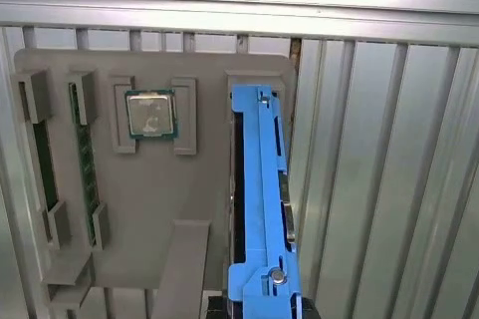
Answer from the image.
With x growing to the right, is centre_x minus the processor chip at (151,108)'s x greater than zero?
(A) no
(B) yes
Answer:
(B)
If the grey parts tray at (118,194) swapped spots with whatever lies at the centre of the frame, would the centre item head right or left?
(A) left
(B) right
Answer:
(A)
